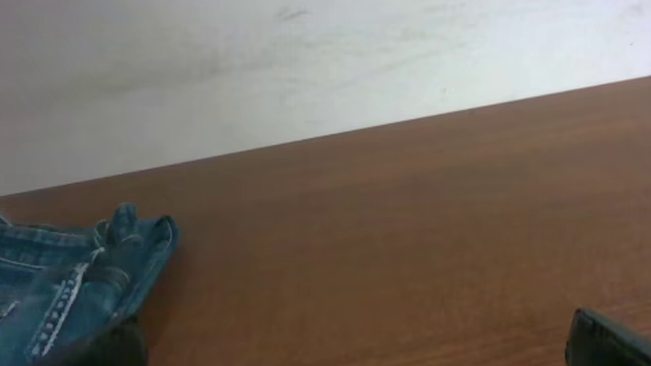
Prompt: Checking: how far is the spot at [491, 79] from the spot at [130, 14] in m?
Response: about 0.479 m

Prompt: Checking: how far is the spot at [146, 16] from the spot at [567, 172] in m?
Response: about 0.524 m

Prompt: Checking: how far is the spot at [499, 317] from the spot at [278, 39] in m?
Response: about 0.430 m

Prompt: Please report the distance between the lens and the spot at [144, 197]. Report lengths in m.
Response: about 0.582 m

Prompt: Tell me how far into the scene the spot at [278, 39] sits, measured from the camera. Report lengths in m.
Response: about 0.568 m

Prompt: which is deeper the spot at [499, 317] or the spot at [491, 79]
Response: the spot at [491, 79]

